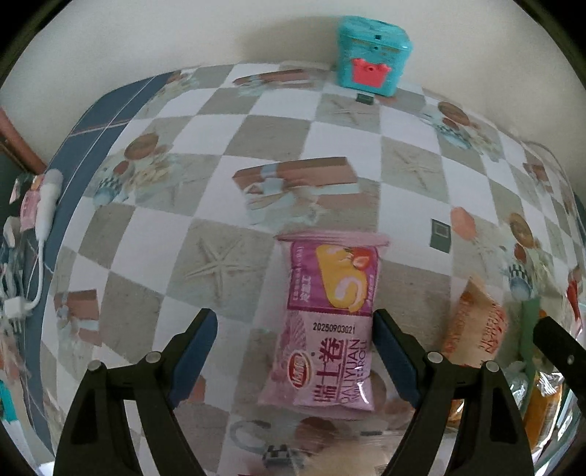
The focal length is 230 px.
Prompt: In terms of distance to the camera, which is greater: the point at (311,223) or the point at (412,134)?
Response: The point at (412,134)

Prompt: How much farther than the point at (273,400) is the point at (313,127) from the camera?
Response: 8.7cm

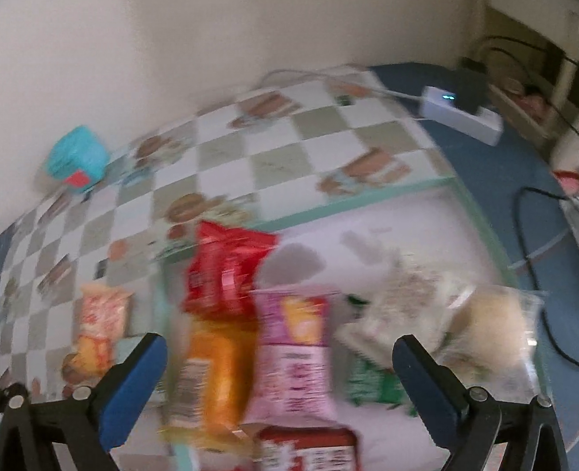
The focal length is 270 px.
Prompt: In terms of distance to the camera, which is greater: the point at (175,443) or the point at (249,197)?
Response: The point at (249,197)

